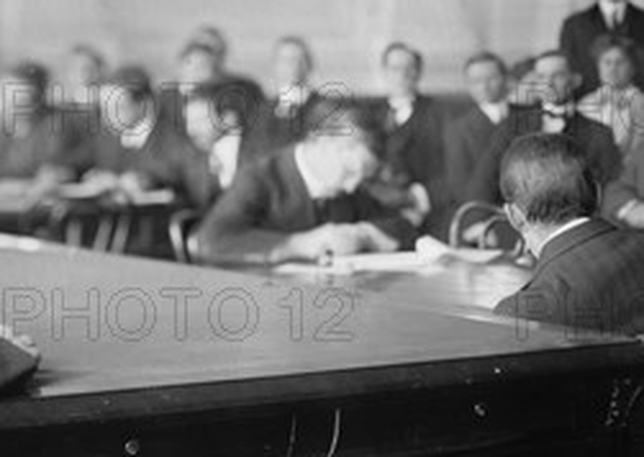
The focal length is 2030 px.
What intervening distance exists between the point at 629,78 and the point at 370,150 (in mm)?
1322

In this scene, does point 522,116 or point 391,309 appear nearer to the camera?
point 391,309

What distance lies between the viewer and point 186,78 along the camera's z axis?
8.54m

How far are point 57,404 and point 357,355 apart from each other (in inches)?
24.4

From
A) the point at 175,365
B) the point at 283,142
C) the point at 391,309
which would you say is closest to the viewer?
the point at 175,365

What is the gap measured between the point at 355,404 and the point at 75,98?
586cm

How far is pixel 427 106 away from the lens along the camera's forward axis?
18.5 feet

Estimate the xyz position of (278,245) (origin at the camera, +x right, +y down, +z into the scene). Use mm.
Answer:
(-119, 46, 5546)

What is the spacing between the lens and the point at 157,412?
9.85ft

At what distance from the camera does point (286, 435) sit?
3155 mm

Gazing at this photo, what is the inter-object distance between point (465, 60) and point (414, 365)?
7.31 ft

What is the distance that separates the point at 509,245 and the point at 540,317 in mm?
1508

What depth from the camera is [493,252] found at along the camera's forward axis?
205 inches

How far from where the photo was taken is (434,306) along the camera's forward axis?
168 inches

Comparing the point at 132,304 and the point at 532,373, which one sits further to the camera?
the point at 132,304

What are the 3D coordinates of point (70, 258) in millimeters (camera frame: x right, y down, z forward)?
(-652, 77, 5247)

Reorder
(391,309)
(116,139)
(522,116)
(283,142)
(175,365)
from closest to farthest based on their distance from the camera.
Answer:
(175,365)
(391,309)
(522,116)
(283,142)
(116,139)

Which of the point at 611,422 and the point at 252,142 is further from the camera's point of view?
the point at 252,142

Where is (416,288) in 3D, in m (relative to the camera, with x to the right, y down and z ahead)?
(0.22, 0.14, 4.69)

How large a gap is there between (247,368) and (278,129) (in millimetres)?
4052

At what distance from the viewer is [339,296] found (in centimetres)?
429

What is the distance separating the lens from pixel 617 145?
464cm

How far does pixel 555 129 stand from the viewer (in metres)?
4.86
